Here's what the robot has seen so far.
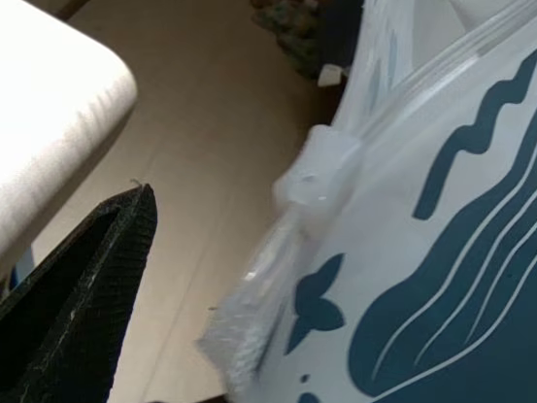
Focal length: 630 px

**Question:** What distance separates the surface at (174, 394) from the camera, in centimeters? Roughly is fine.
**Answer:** 112

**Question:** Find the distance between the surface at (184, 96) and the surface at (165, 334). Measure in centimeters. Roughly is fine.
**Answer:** 68

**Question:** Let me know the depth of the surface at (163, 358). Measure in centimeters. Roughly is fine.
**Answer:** 115

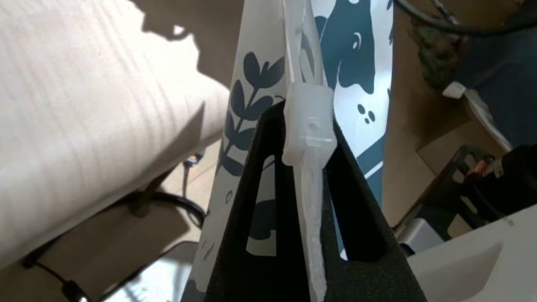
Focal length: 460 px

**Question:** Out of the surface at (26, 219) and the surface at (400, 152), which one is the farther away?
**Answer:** surface at (400, 152)

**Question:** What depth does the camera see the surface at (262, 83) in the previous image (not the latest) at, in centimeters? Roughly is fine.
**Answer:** 182

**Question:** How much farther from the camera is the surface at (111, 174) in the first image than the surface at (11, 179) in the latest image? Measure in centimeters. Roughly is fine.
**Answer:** 111

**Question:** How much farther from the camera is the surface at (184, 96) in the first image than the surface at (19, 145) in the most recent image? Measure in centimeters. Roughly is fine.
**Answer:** 137

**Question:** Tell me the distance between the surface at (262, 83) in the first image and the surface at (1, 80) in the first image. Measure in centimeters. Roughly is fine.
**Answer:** 141

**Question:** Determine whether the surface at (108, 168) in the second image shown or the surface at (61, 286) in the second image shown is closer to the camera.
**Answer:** surface at (108, 168) in the second image shown

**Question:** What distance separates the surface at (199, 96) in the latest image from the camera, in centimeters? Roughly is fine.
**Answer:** 35

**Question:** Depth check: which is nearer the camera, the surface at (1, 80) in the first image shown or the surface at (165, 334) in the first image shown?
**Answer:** surface at (1, 80) in the first image shown

